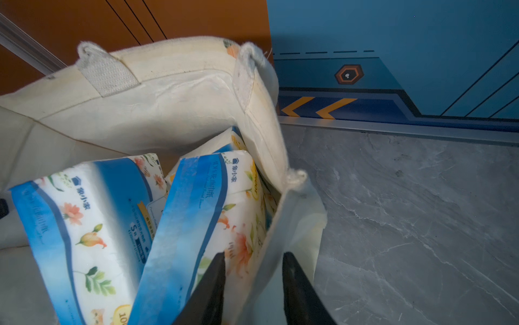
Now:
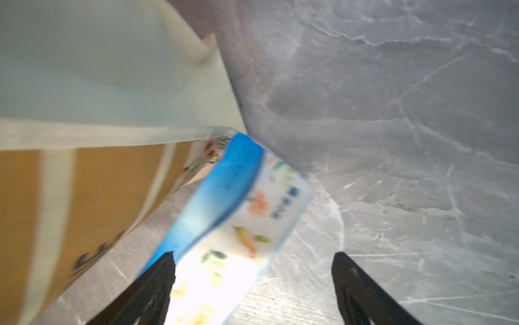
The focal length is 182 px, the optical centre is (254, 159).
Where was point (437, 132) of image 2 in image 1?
[393, 288]
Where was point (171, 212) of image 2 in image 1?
hidden
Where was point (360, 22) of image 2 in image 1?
[353, 201]
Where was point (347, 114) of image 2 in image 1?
[341, 257]
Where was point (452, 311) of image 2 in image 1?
out of view
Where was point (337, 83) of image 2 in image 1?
[336, 234]
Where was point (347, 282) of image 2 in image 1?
on the gripper
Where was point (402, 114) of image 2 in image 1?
[374, 268]
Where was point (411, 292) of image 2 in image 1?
out of view
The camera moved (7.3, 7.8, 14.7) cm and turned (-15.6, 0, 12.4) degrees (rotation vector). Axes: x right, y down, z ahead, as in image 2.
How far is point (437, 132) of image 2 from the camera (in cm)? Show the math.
Same point in image 1: (393, 288)
Lens distortion: small, but non-square pixels can throw off triangulation
Estimated depth ≈ 17.0 cm
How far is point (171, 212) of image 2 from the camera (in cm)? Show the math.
Same point in image 1: hidden, so can't triangulate
Estimated depth ≈ 23.7 cm
